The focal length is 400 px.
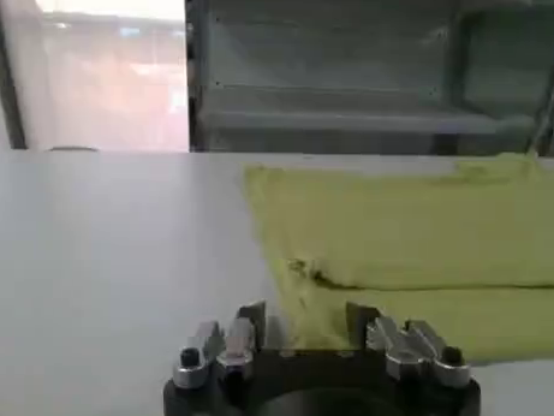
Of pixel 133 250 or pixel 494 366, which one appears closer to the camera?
pixel 494 366

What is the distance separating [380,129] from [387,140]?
1.245 ft

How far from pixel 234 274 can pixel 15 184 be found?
0.879 feet

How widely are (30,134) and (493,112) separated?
1671 mm

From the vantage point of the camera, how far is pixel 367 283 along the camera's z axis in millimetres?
272

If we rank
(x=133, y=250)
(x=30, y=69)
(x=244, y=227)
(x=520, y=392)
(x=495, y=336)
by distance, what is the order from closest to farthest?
(x=520, y=392), (x=495, y=336), (x=133, y=250), (x=244, y=227), (x=30, y=69)

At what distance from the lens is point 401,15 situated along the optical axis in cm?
133.7

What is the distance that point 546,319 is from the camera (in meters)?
0.244

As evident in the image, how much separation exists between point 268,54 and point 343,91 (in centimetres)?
28.8

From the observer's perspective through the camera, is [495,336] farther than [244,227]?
No

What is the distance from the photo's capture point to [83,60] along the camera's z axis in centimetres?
145.7

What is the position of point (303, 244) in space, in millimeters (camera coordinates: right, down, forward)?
(21, 29, 317)

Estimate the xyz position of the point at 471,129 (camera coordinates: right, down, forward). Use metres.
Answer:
(0.577, -0.233, 1.165)

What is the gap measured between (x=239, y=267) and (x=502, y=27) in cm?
149.5

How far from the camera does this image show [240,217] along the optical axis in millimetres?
357

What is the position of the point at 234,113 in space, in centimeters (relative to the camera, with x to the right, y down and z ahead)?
(-10.9, -24.4, 103.8)

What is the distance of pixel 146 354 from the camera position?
0.206 meters

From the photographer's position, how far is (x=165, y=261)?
0.285 meters

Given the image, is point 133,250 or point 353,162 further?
point 353,162

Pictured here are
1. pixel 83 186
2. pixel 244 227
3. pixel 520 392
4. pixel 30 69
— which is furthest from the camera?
pixel 30 69

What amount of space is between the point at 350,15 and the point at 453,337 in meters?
1.306

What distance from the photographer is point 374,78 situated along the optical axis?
141.6 centimetres

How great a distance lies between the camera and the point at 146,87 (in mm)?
1502
